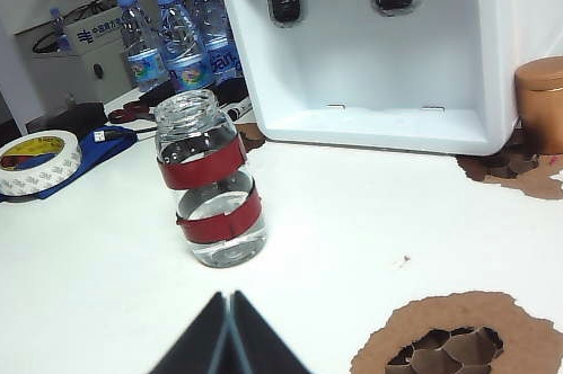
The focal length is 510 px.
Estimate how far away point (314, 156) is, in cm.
51.8
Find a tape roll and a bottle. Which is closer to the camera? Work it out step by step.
Tape roll: at (12, 181), depth ≈ 63.3 cm
Bottle: at (185, 58), depth ≈ 76.6 cm
Depths: 63.3 < 76.6
Closer: tape roll
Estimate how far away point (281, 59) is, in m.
0.545
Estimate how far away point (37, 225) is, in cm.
57.1
